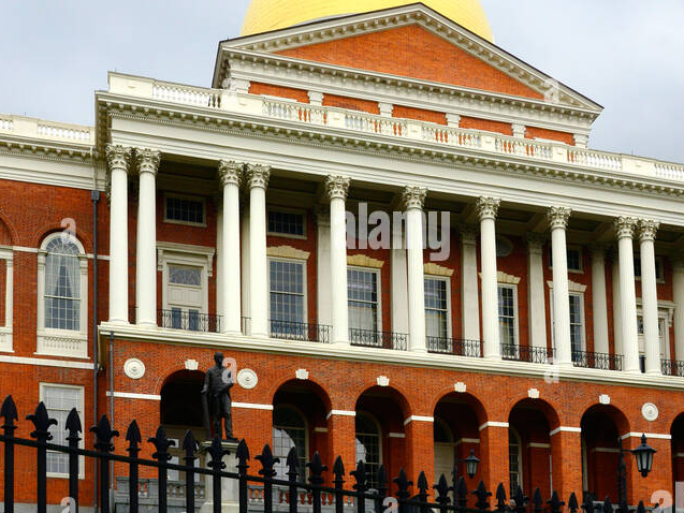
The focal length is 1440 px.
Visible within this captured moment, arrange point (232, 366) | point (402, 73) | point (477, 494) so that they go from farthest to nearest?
point (402, 73) > point (232, 366) > point (477, 494)

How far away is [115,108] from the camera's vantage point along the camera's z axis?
155 feet

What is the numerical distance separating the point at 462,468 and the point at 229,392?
1315 cm

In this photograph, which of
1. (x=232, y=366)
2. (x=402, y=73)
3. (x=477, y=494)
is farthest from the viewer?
(x=402, y=73)

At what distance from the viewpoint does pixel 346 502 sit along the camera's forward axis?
39563 millimetres

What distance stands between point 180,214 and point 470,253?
1074cm

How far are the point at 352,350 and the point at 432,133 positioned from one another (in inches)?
341

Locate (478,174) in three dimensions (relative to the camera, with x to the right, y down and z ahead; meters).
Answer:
(4.89, -2.94, 51.58)

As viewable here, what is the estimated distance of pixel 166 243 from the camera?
5022cm

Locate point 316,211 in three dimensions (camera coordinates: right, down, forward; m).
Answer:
(-0.92, -1.61, 52.10)

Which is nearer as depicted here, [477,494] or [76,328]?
[477,494]

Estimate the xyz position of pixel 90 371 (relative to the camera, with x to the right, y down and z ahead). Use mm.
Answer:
(-8531, 3925, 49264)

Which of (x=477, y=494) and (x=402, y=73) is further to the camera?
(x=402, y=73)

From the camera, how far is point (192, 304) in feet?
165

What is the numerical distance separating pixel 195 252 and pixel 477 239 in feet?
34.5

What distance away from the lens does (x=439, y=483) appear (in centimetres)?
1058

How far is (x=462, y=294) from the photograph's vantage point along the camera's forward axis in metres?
53.0

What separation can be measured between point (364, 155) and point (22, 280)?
12.5 m

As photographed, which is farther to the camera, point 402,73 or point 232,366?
point 402,73

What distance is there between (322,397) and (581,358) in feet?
35.2

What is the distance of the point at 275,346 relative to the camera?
47404 mm

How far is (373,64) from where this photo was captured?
55567 millimetres

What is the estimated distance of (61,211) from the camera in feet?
165
